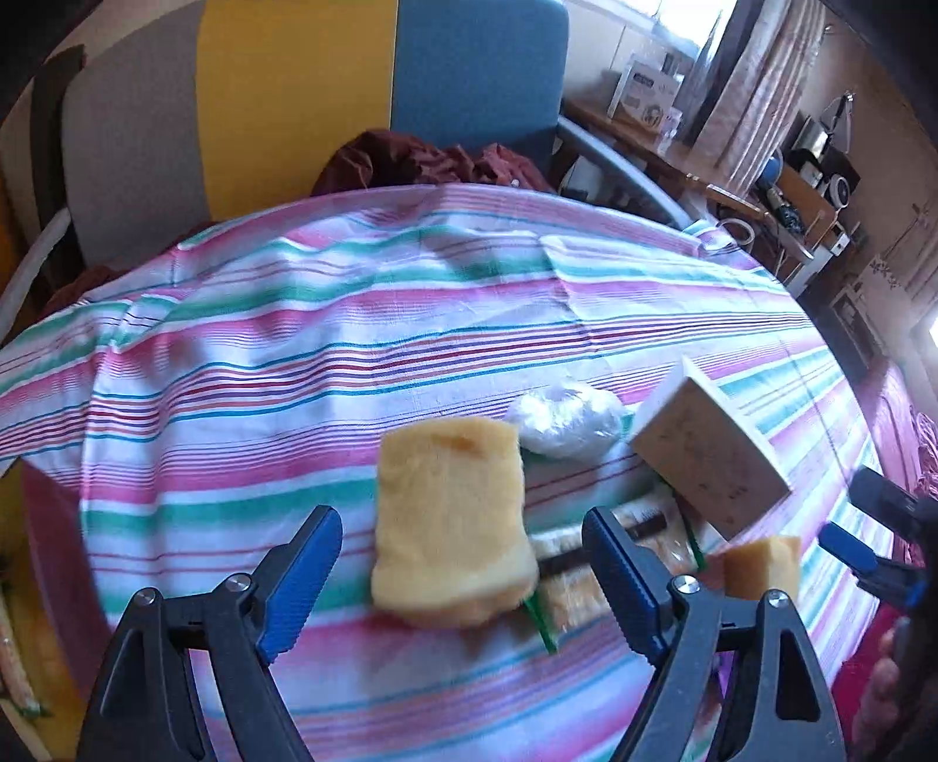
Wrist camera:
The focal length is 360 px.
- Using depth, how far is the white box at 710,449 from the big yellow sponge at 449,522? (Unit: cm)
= 13.8
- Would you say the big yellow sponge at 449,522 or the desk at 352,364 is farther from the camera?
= desk
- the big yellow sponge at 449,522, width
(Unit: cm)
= 5.0
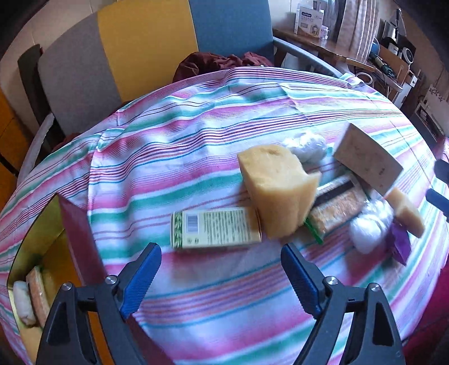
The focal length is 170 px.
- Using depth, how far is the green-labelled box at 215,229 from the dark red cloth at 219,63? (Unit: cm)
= 46.0
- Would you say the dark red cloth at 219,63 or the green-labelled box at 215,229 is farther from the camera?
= dark red cloth
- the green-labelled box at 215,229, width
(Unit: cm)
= 3.0
